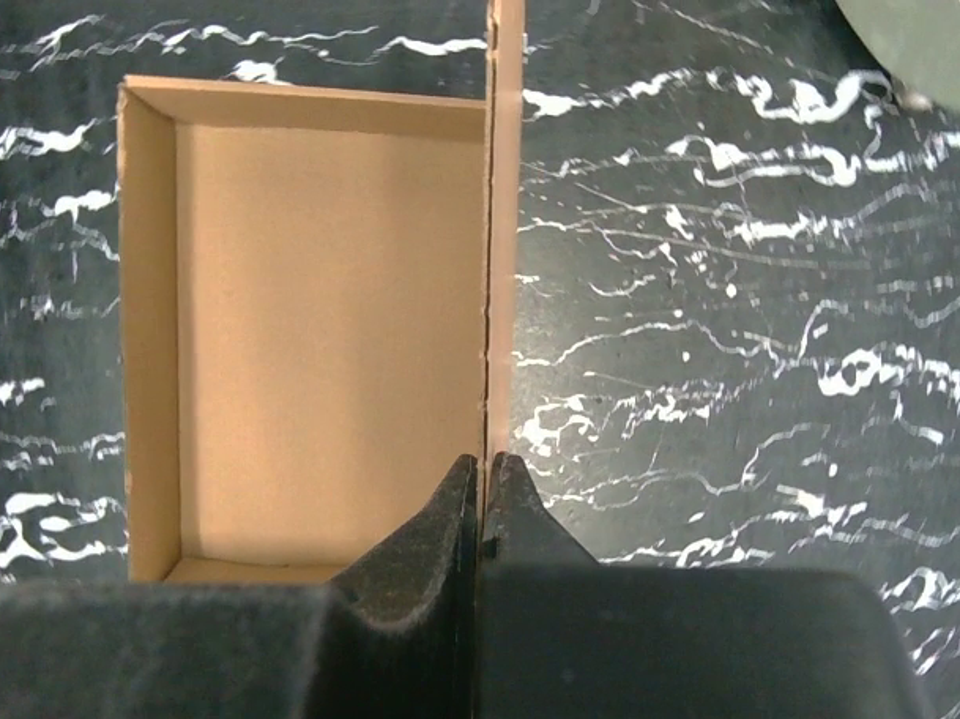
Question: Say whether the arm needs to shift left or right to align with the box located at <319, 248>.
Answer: Left

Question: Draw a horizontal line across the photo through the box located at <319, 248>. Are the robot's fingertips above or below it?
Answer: Below

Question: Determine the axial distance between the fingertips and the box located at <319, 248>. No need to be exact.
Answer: 21 cm

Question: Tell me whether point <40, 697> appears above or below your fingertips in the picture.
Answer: Below

